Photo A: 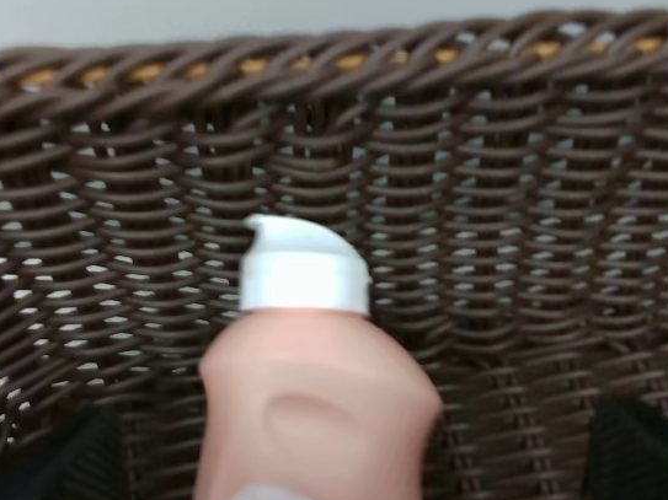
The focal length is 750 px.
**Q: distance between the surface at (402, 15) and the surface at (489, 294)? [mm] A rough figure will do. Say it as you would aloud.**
One hundred forty-two millimetres.

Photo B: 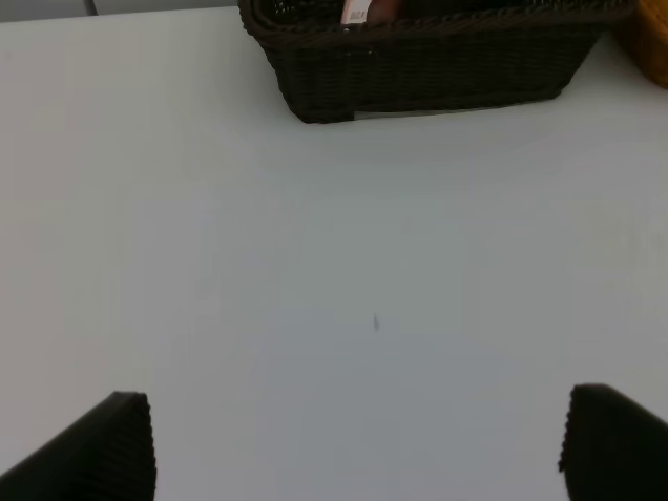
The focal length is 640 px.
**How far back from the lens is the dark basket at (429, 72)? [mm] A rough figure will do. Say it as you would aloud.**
Five hundred thirteen millimetres.

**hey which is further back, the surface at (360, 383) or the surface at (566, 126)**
The surface at (566, 126).

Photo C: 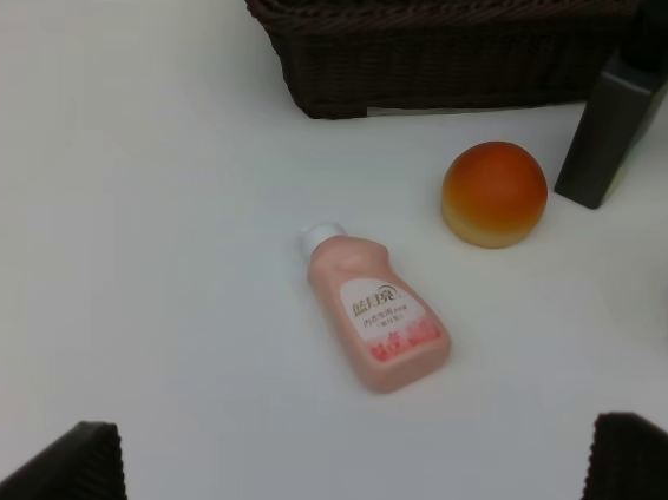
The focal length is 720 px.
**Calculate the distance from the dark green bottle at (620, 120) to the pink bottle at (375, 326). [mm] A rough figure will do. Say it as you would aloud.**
One hundred ninety-two millimetres.

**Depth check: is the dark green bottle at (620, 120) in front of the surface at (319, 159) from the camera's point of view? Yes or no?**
Yes.

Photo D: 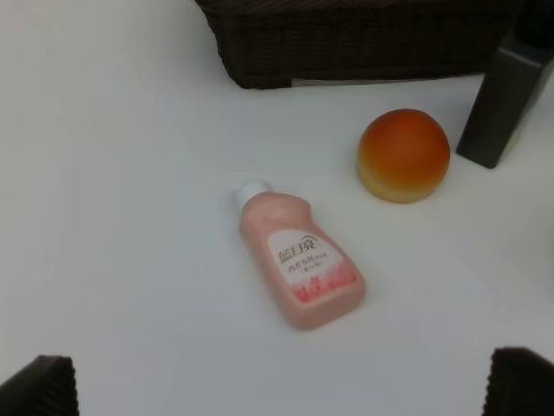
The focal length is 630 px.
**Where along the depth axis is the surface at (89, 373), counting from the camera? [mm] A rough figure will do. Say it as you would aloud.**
Three hundred ninety-four millimetres.

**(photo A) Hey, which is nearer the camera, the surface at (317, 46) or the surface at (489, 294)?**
The surface at (317, 46).

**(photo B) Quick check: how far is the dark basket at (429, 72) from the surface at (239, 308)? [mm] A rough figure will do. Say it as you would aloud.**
Two hundred forty-two millimetres.

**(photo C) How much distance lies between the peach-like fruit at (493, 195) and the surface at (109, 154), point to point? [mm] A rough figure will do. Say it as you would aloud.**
Two hundred seventy-four millimetres.

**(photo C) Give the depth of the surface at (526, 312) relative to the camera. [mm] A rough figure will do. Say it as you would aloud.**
Four hundred fifty millimetres.

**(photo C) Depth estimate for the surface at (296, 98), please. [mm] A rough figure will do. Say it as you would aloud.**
Five hundred forty-six millimetres.

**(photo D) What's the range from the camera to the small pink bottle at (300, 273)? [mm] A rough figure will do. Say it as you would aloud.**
Four hundred five millimetres.

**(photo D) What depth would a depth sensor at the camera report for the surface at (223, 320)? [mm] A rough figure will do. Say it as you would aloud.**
Four hundred nineteen millimetres.

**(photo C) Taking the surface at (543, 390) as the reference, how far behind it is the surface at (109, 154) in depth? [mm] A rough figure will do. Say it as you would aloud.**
One hundred five millimetres.

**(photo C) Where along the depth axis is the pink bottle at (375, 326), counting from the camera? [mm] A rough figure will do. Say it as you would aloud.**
Four hundred five millimetres.

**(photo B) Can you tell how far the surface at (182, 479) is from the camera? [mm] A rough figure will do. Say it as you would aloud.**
Three hundred seventy-five millimetres.

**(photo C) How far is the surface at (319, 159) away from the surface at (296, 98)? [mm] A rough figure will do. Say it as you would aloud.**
Fifty-six millimetres.

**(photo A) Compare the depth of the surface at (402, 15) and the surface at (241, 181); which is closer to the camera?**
The surface at (241, 181).

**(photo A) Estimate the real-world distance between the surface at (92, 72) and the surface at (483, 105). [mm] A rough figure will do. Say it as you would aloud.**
One hundred millimetres.

